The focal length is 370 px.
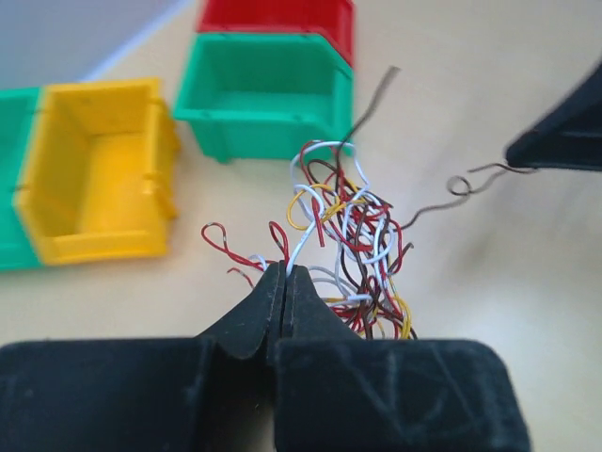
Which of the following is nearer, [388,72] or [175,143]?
[175,143]

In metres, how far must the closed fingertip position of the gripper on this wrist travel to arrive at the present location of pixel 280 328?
0.07

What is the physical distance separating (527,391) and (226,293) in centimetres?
28.7

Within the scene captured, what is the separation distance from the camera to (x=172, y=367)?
0.03 m

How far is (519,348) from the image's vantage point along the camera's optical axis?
333 millimetres

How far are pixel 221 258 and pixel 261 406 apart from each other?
328mm

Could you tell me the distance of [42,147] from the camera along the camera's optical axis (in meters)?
0.35

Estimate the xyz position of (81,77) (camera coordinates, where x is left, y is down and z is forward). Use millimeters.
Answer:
(296, -204, 485)

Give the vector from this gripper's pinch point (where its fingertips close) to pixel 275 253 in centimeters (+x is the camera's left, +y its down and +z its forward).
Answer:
(2.3, 0.7, 22.8)

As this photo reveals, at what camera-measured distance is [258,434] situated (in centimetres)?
7.0

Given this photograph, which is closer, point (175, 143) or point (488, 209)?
point (488, 209)

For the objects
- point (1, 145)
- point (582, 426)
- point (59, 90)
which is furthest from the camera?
point (1, 145)

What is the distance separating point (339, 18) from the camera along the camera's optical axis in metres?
0.45

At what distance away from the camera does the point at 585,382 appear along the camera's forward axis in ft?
1.05

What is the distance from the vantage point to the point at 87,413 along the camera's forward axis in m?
0.03

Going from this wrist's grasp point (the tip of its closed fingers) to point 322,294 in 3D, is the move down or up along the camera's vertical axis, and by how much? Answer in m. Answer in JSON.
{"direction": "down", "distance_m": 0.045}

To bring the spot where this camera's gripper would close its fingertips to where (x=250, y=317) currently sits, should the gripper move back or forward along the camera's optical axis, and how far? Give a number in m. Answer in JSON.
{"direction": "back", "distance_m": 0.059}

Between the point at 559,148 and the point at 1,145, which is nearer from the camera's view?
the point at 559,148

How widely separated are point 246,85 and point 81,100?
0.599ft

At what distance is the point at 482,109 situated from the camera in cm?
44.3

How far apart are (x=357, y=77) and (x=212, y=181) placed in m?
0.23

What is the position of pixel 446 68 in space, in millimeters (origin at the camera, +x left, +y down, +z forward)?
(-184, -210, 472)

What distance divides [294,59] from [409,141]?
0.528ft

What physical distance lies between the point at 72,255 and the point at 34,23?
278 mm

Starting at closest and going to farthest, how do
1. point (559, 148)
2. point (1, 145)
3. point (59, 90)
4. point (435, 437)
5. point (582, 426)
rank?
point (435, 437)
point (559, 148)
point (582, 426)
point (59, 90)
point (1, 145)

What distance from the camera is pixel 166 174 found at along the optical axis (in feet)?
1.23

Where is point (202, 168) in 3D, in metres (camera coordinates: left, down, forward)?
(0.116, -0.072, 0.422)
